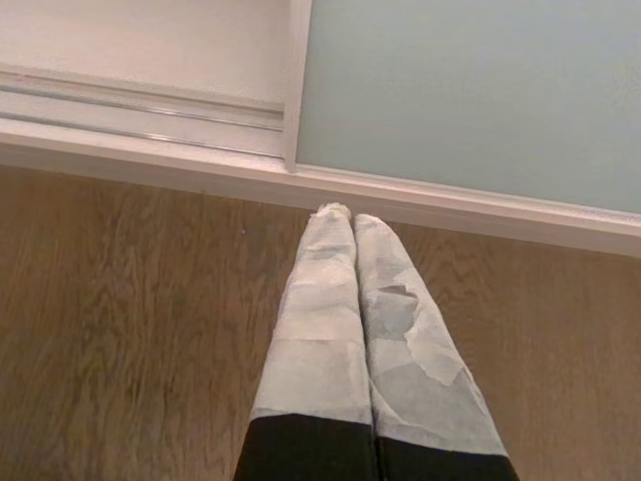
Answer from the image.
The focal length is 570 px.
- What's the distance to the surface at column 440, row 285 from the camera position?
- The depth is 31.0 inches.
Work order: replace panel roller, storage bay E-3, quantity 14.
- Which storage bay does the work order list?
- The work order lists storage bay E-3.
- Is it the surface at column 123, row 168 or the surface at column 456, row 21 that's farther from the camera?
- The surface at column 123, row 168, it's more distant.
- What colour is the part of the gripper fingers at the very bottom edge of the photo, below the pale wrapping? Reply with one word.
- Black
- What's farther from the viewpoint: the point near column 566, row 74 or the surface at column 376, row 166?
- It's the surface at column 376, row 166.
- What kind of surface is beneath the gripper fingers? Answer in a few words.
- A brown wood-grain surface
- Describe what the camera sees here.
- Two tapered gripper fingers wrapped in worn, pale tape reach up from the bottom of the view, with their tips close together. Below them is a brown wood-grain surface, and beyond it is a pale frame with tracks and a sliding panel. The fingers don't appear to be holding anything.
- How far does the surface at column 209, row 122 lie from the point of view of this shot?
- 29.8 inches.
